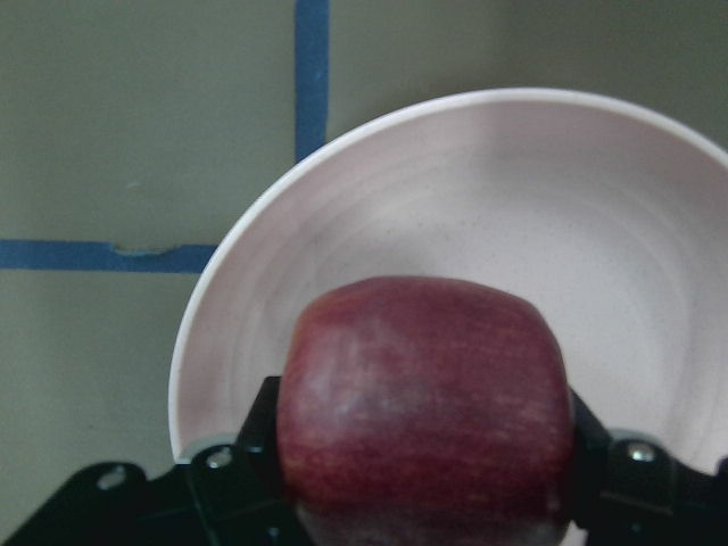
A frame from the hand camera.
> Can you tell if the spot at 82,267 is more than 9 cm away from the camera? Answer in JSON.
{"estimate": true}
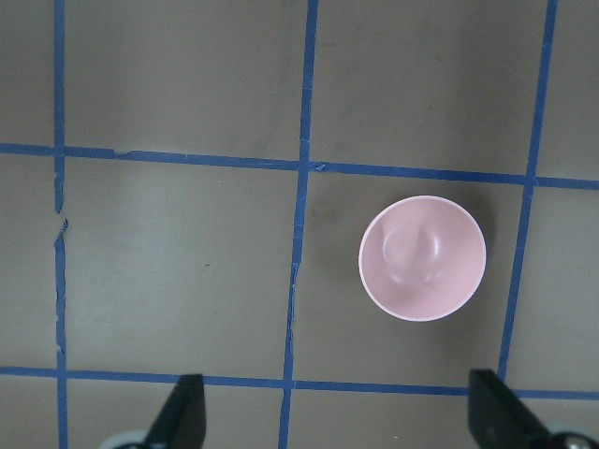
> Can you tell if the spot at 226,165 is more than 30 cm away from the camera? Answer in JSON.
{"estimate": true}
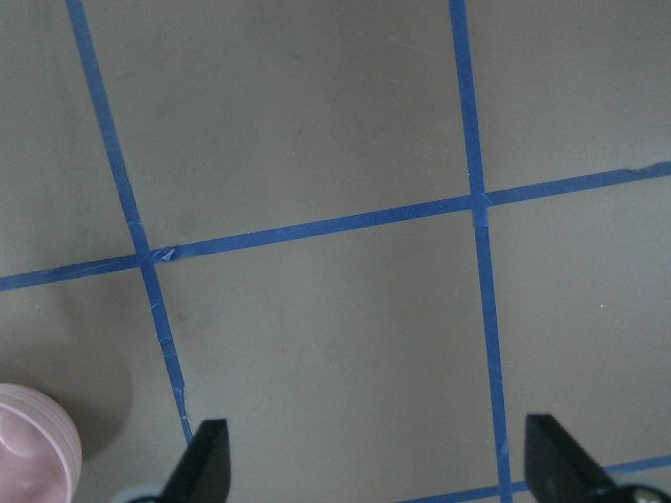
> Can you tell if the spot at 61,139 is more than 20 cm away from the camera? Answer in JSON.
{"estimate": true}
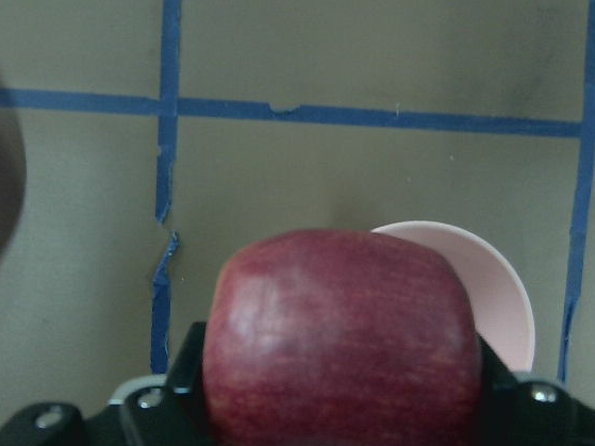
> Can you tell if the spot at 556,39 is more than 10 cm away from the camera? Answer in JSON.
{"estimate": true}
